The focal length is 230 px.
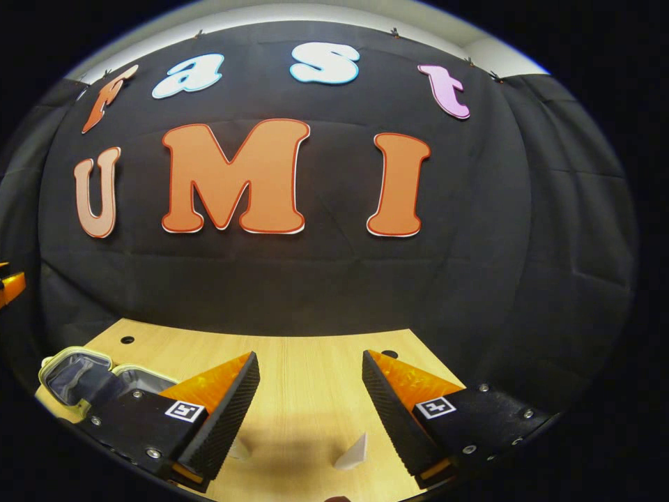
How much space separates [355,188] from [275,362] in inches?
21.13

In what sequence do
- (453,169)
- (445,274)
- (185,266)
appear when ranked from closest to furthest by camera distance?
1. (185,266)
2. (453,169)
3. (445,274)

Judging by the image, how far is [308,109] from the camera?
42.0 centimetres

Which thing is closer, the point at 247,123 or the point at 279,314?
the point at 247,123

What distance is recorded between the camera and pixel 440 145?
51.3 cm

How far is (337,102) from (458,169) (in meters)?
0.399

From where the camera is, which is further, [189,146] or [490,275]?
[490,275]

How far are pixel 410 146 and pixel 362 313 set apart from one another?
0.545 metres

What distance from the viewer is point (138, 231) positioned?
1.366 feet

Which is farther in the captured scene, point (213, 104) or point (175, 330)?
point (175, 330)

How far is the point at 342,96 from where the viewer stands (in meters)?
0.422

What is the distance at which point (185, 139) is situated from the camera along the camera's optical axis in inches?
14.69

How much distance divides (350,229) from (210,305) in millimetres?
448

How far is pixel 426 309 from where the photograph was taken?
69.1 centimetres

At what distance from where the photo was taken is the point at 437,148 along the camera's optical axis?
51.4cm

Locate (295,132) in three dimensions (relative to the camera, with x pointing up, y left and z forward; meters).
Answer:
(0.302, 0.077, 0.431)

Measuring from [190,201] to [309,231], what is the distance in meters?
0.298

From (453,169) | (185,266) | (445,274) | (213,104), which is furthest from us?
(445,274)

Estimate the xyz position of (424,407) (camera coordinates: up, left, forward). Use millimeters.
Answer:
(-73, -42, 66)

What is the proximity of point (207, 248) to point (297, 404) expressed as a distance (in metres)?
0.464

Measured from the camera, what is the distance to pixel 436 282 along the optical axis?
0.659 metres

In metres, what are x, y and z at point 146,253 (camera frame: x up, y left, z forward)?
(-0.003, 0.499, 0.442)

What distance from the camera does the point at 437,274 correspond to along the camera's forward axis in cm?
64.8
